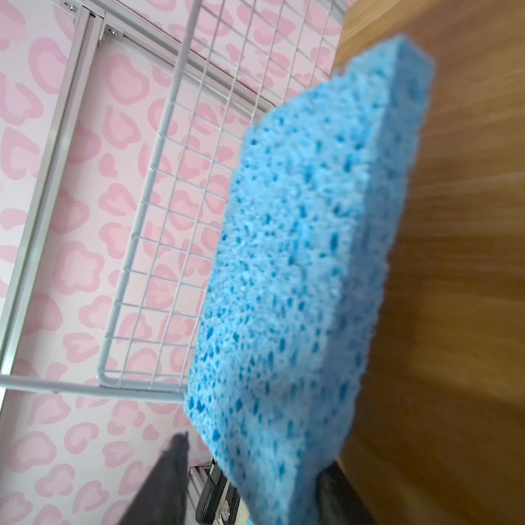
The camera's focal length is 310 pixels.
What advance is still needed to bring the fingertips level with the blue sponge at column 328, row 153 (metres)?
0.025 m

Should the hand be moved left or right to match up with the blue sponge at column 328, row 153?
right

